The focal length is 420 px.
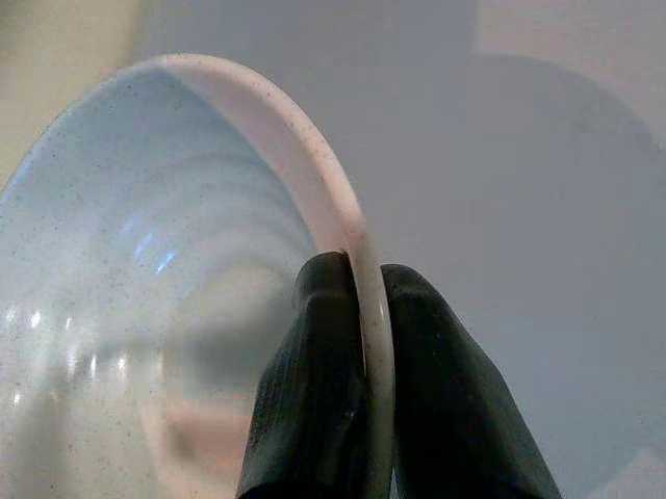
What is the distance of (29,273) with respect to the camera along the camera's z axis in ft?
0.501

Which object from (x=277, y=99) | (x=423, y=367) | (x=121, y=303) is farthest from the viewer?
(x=121, y=303)

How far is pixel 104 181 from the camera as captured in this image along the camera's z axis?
14.7 centimetres

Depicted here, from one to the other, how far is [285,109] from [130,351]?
0.122 metres

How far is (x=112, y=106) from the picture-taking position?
12.7cm

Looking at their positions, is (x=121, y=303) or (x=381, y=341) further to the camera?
(x=121, y=303)

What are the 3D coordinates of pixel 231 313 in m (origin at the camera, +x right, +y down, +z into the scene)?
(-0.034, 0.024, 0.145)

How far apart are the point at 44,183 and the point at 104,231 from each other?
0.080 ft

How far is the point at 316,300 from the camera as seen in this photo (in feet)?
0.244

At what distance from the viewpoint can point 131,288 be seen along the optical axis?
15.9cm

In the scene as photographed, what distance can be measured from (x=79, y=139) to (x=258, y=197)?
0.205 ft

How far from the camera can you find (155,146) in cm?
13.7

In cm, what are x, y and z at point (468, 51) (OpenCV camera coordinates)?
(5.0, -7.0, 15.1)

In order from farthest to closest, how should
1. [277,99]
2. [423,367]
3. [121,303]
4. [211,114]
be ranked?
[121,303] → [211,114] → [277,99] → [423,367]

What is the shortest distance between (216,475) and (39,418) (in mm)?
71

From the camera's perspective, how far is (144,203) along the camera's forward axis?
15.0 centimetres

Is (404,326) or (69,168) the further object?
(69,168)

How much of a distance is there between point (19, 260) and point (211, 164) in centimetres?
8.0

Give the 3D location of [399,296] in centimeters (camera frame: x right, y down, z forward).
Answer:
(1.2, 0.9, 7.2)

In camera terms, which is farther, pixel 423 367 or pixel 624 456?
pixel 624 456

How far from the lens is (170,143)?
135 mm

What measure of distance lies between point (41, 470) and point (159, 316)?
0.210ft

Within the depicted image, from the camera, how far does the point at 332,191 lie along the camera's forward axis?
3.08 inches
